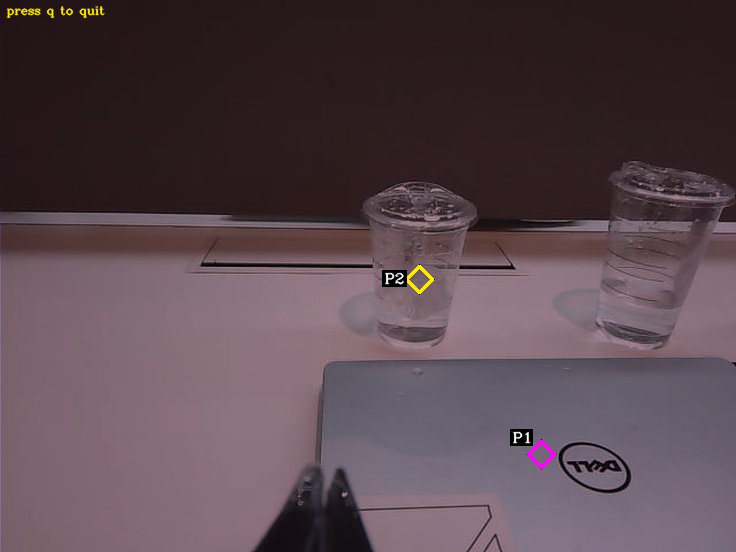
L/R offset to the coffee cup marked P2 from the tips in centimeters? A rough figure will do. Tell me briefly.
Approximately 4 centimeters to the right.
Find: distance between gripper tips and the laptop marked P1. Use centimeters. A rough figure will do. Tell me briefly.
That's about 26 centimeters.
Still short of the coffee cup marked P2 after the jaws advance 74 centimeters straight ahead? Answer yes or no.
No.
